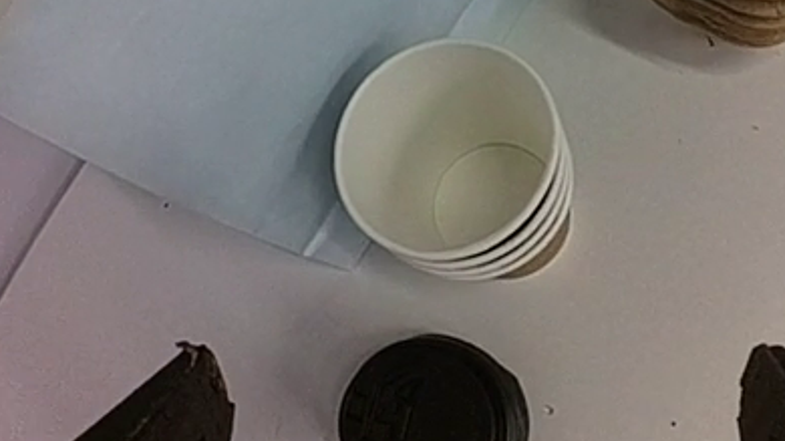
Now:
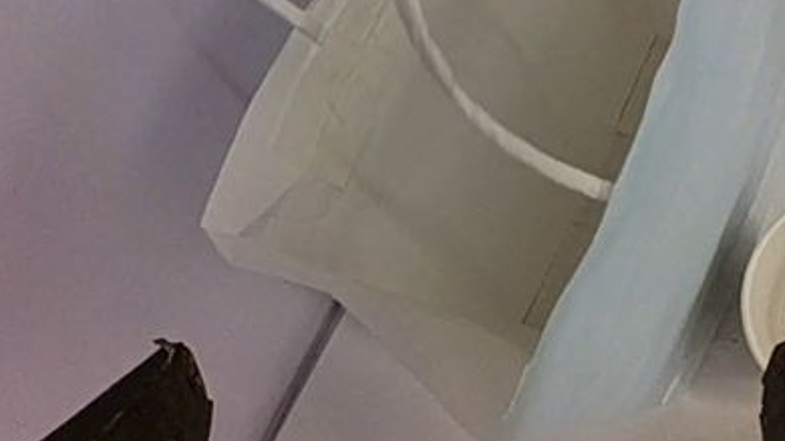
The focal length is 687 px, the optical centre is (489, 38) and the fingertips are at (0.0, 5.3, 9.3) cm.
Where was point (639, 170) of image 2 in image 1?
out of view
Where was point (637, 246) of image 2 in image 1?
out of view
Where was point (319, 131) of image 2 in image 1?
out of view
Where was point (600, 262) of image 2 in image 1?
out of view
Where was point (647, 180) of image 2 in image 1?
out of view
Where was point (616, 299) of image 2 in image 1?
[120, 33]
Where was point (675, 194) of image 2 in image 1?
out of view
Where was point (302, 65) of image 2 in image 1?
out of view
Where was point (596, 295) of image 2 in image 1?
[82, 3]
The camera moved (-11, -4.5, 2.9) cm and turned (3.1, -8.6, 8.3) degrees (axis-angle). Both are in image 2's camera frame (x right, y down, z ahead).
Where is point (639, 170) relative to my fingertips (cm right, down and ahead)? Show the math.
Match in image 1: out of view, so can't triangulate
Estimated depth ~ 15.1 cm
Right of the camera = (x - centre x) * depth / focal length = (639 - 489) * 15.1 / 687 = 3.3 cm
Down from the camera = (y - centre y) * depth / focal length = (170 - 38) * 15.1 / 687 = 2.9 cm
From the fingertips = (right, down, depth) - fingertips = (3.3, 2.9, 15.1) - (0.0, 5.3, 9.3) = (3.3, -2.4, 5.8) cm
Between the fingers? no
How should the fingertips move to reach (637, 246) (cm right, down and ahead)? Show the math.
Match in image 1: out of view, so can't triangulate
Estimated depth ~ 16.5 cm
Right of the camera ~ 3.7 cm
Down from the camera ~ 5.2 cm
From the fingertips = (right, down, depth) - fingertips = (3.7, 5.2, 16.5) - (0.0, 5.3, 9.3) = (3.7, -0.1, 7.2) cm
Between the fingers? no
